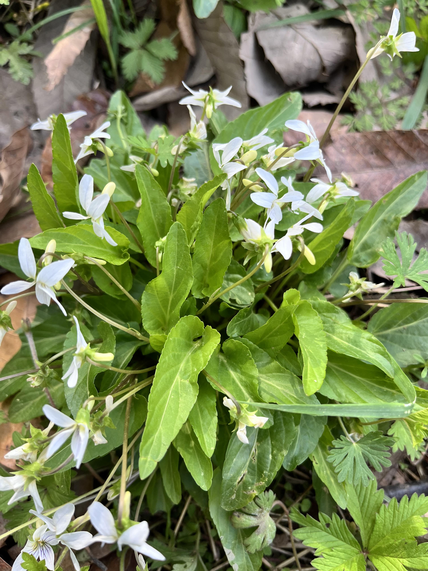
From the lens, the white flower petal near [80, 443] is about 15.4 cm away.
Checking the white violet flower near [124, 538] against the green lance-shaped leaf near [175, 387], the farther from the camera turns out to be the green lance-shaped leaf.
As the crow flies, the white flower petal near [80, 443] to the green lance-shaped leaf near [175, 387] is 4.5 cm.
